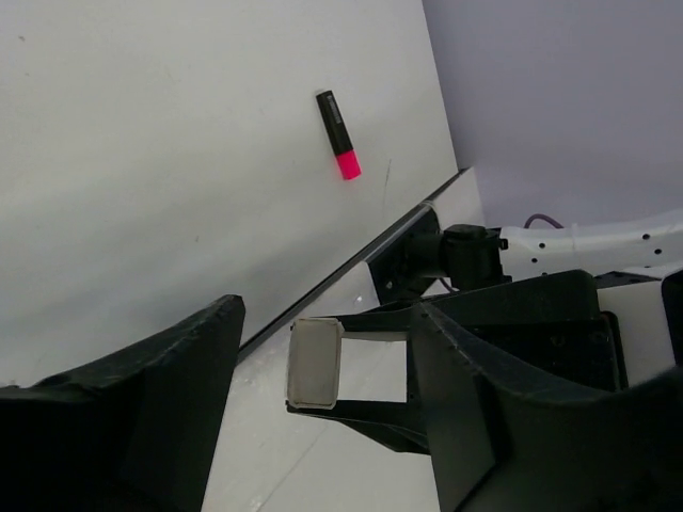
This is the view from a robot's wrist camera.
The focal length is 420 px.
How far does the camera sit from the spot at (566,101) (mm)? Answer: 665 mm
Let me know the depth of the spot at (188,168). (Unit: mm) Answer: 359 mm
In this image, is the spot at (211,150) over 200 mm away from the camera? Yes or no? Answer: yes
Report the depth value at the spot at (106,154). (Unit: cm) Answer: 30.8 cm
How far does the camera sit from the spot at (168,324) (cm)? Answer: 34.4 cm
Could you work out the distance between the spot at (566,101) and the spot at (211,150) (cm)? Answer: 57.8 cm
